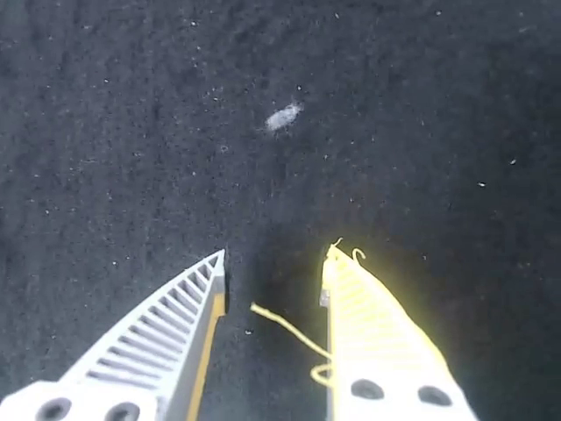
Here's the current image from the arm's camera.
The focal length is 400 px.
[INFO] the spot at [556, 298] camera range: 12.3 centimeters.
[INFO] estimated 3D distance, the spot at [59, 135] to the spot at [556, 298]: 18.5 centimeters.
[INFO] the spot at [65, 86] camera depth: 16.1 centimeters.
